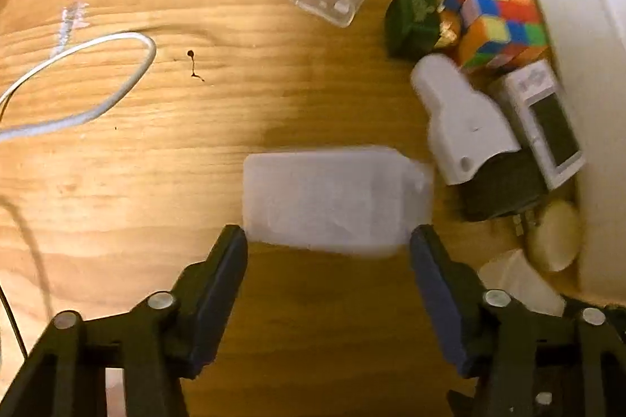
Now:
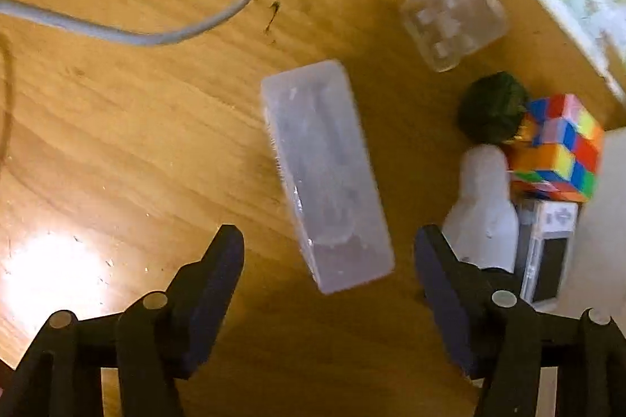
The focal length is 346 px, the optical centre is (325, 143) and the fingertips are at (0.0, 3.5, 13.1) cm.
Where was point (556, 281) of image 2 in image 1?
[569, 136]
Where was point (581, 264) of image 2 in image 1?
[583, 110]
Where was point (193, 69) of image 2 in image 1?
[155, 137]
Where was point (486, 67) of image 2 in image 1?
out of view
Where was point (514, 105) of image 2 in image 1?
[422, 11]
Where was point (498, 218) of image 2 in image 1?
[474, 112]
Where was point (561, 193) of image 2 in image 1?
[518, 57]
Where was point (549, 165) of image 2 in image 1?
[484, 39]
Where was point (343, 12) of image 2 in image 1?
[244, 27]
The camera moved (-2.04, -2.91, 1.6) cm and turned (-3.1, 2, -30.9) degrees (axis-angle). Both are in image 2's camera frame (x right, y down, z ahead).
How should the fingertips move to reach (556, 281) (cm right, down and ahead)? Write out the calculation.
Same point in image 1: (569, 136)
Lens distortion: too large to triangulate
Estimated depth: about 20.5 cm
Right of the camera: about 17.5 cm
Down from the camera: about 10.5 cm
Offset = (right, down, depth) - fingertips = (17.5, 10.5, 20.5) - (0.0, 3.5, 13.1) = (17.5, 7.0, 7.4) cm
Between the fingers? no
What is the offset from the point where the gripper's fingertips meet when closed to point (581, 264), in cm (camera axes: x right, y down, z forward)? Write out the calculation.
Same point in image 1: (583, 110)
Lens distortion: too large to triangulate
Estimated depth: about 21.3 cm
Right of the camera: about 20.9 cm
Down from the camera: about 9.9 cm
Offset = (right, down, depth) - fingertips = (20.9, 9.9, 21.3) - (0.0, 3.5, 13.1) = (20.9, 6.4, 8.2) cm
Between the fingers? no
